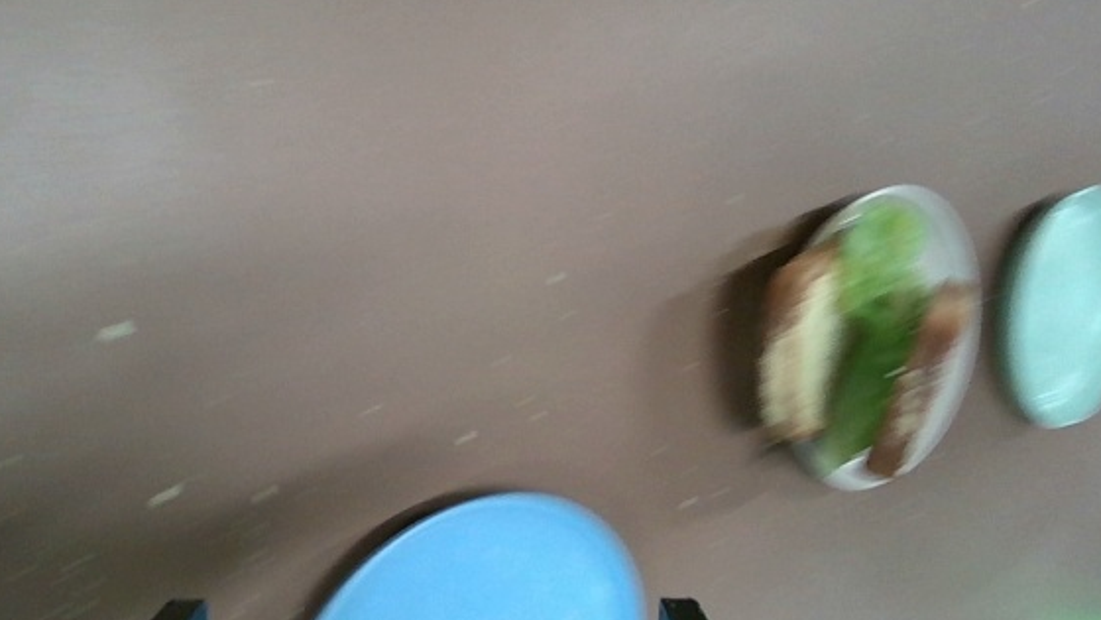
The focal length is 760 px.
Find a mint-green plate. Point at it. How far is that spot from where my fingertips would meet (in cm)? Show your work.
Where the fingertips would meet: pixel (436, 615), depth: about 16.4 cm
Mint-green plate: pixel (1056, 288), depth: about 63.5 cm
Forward = object depth - fingertip depth = 63.5 - 16.4 = 47.1 cm
Right of the fingertips: about 49.2 cm
Down from the fingertips: about -9.5 cm
Straight-line distance = sqrt(forward^2 + right^2 + down^2) = sqrt(47.1^2 + 49.2^2 + (-9.5)^2) = 68.8 cm
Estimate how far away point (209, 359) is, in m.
0.31
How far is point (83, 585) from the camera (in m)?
0.30
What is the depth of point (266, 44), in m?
0.31
